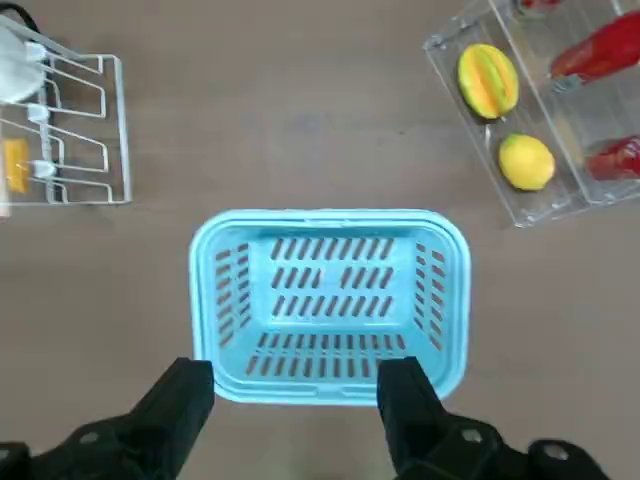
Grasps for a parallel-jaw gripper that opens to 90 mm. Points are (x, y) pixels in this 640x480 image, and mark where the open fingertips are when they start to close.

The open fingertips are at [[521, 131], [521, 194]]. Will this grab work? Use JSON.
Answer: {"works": true}

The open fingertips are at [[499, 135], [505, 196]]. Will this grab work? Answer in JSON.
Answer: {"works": false, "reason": "slips"}

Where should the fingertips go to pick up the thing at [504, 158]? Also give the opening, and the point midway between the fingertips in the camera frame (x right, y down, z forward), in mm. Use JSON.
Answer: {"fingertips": [[518, 131], [525, 193]], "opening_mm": 90, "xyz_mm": [291, -119, 561]}

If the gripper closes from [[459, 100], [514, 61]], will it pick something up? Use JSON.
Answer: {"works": true}

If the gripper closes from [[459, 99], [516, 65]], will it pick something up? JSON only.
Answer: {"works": true}

